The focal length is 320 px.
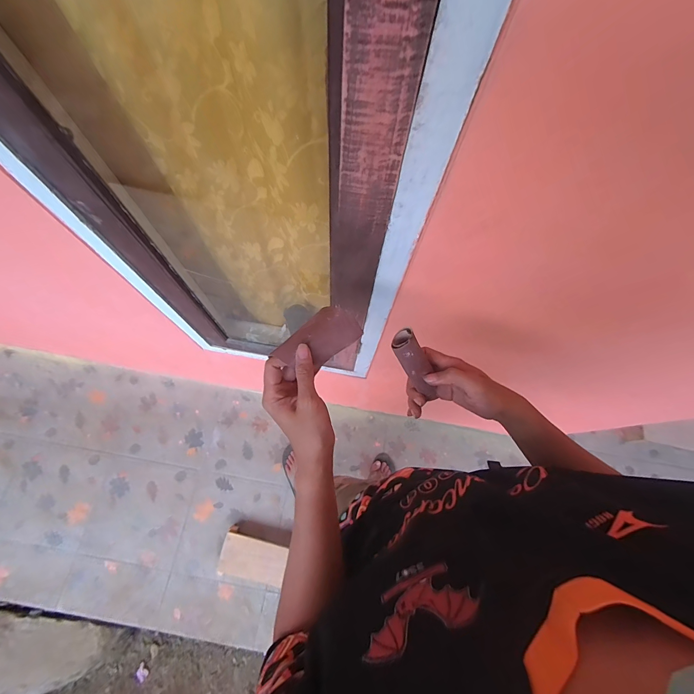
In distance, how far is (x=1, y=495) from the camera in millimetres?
1336

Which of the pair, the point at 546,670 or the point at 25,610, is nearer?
the point at 546,670

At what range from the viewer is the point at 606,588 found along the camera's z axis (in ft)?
0.61

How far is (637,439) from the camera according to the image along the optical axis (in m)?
1.53

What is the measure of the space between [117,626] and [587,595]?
5.701ft

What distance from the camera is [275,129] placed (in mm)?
405

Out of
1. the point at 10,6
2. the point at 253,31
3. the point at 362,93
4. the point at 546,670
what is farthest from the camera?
the point at 10,6

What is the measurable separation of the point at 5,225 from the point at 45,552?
1269 millimetres

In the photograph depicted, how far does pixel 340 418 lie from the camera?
1490mm

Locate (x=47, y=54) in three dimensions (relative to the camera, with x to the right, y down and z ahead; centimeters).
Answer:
(-37.0, -36.2, 40.5)

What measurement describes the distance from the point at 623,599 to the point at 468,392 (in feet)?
0.76

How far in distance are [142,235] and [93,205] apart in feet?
0.26

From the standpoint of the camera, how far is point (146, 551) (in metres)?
1.31

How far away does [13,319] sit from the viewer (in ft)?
4.25

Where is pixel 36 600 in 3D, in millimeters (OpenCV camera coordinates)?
(-1199, 981, 1214)

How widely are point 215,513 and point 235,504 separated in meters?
0.09

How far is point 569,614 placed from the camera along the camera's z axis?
7.27 inches

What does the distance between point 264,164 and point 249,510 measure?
53.25 inches

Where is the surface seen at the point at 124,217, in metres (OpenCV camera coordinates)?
(-0.338, -0.196, 0.494)

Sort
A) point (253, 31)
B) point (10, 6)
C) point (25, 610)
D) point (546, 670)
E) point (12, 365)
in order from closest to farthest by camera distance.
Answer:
point (546, 670)
point (253, 31)
point (10, 6)
point (25, 610)
point (12, 365)

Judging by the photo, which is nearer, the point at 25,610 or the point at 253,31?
the point at 253,31

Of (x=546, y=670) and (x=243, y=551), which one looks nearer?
(x=546, y=670)

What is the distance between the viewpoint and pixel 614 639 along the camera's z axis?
0.557ft
